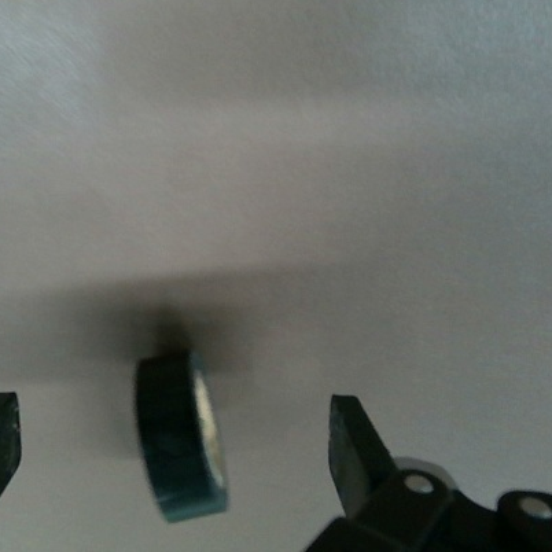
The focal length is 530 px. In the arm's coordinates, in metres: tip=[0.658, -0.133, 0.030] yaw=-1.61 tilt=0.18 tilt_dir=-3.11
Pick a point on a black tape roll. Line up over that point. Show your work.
Black tape roll: at (180, 437)
Spot straight below the gripper: (174, 429)
Gap right in the image ≈ 0.003 m
Gap up in the image ≈ 0.003 m
Image right, in the arm's axes = (cos(yaw), sin(yaw)) = (cos(-1.61), sin(-1.61)) = (-0.039, -0.999)
Image up, in the arm's axes = (-sin(yaw), cos(yaw)) = (0.999, -0.039)
Move = gap right × image right + gap up × image up = 0.003 × (-0.039, -0.999) + 0.003 × (0.999, -0.039) = (0.003, -0.003) m
New position = tip + move = (0.658, -0.133) + (0.003, -0.003) = (0.661, -0.136) m
Length of the move = √(0.003² + (-0.003)²) = 0.004 m
Lined up already (within 0.02 m)? 0.004 < 0.02, so yes
